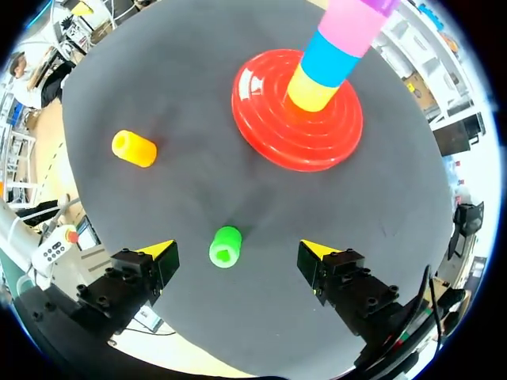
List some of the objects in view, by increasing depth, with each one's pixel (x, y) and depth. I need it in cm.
- green plastic cylinder: [224, 250], 12.5 cm
- orange plastic cylinder: [129, 146], 13.2 cm
- red round base: [292, 138], 15.5 cm

